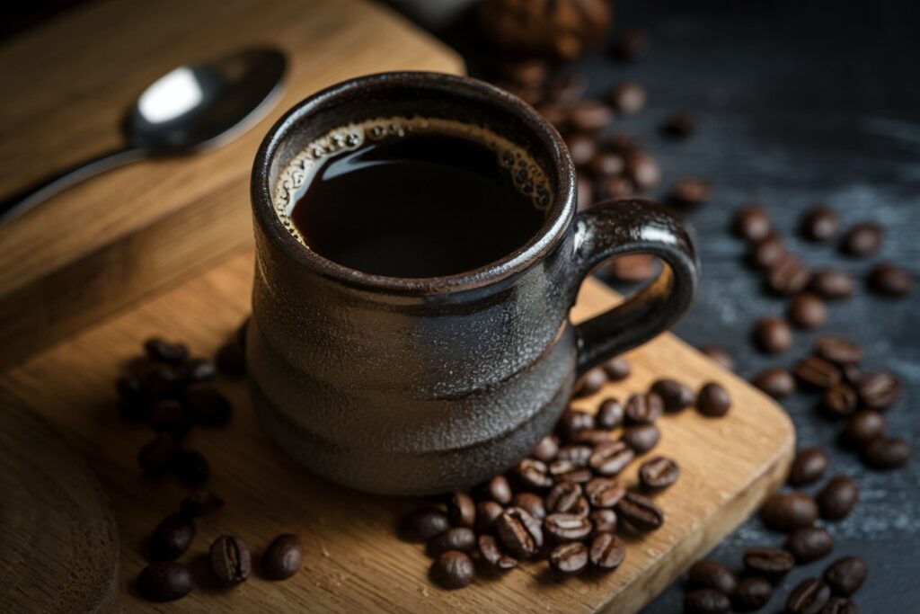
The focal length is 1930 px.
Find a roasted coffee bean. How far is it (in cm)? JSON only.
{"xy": [790, 511], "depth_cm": 52.1}
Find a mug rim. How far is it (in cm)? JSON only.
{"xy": [419, 283], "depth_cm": 43.0}
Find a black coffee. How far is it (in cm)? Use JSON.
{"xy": [416, 206], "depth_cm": 48.2}
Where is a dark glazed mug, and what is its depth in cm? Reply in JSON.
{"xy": [446, 331], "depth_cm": 44.2}
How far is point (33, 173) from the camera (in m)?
0.551
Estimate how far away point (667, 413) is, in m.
0.521
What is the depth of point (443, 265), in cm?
46.7
